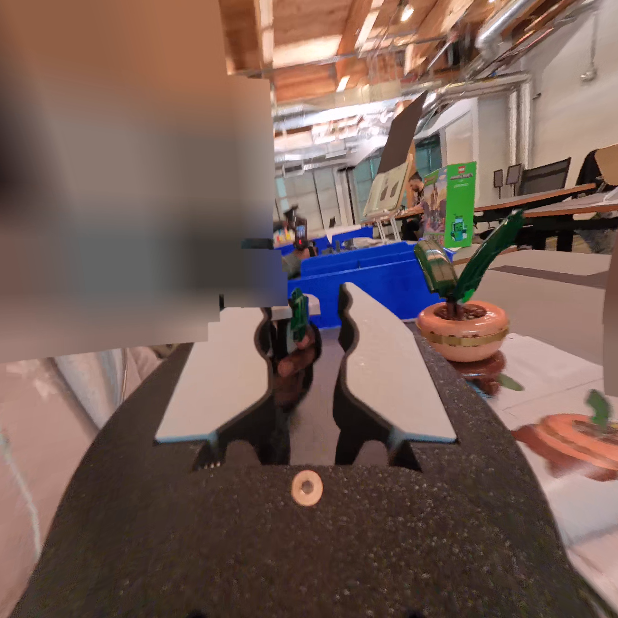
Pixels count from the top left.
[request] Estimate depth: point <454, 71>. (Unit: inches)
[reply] The range from the camera to point <454, 71> is 171.5 in.
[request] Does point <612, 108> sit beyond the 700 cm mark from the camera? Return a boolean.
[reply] False
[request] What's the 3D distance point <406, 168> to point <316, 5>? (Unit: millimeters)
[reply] The distance separating point <406, 168> and point <316, 5> is roughly 3842 mm.
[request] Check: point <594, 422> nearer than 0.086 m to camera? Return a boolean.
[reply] False
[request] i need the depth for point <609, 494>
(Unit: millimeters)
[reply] Measured from the camera, point <609, 494> is 146 mm away.
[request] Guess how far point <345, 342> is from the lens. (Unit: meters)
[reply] From where the picture was taken, point <345, 342> is about 0.100 m away.
